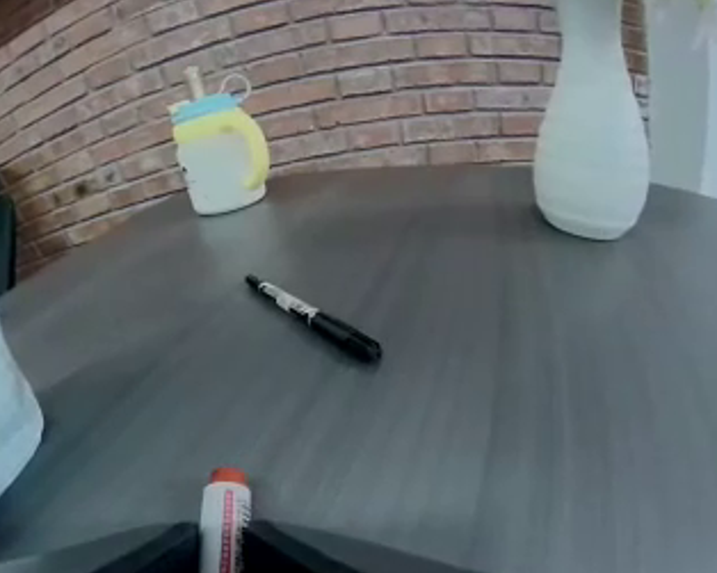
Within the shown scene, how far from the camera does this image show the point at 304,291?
0.26m

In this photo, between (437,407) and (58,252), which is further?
(58,252)

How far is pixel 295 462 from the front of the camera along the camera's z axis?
130 mm

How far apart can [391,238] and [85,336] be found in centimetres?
28.7

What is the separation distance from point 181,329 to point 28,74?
36.85 inches

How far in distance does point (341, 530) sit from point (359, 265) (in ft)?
0.68

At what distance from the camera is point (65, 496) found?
0.10 m

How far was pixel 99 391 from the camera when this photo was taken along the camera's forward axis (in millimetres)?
166

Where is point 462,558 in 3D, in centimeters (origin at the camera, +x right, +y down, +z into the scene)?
(4.2, 8.6, 9.9)

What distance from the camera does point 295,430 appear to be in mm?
145

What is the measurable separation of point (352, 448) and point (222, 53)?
2.757ft

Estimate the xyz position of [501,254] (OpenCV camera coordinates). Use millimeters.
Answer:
(113, -27, 289)

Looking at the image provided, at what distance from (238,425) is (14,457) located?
131 mm

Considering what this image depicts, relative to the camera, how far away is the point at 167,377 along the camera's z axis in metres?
0.18

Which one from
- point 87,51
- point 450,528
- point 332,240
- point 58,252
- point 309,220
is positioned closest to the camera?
point 450,528

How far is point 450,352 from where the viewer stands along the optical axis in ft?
0.62

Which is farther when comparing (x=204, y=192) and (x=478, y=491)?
(x=204, y=192)

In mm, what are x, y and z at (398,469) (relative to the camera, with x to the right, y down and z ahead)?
(19, 70, 129)

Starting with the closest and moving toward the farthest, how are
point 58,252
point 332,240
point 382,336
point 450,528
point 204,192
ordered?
point 450,528, point 382,336, point 332,240, point 204,192, point 58,252

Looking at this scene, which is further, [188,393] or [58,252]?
[58,252]

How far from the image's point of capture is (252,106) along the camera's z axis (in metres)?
0.74

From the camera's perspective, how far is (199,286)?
283 mm

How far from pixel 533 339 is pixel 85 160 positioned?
978 millimetres
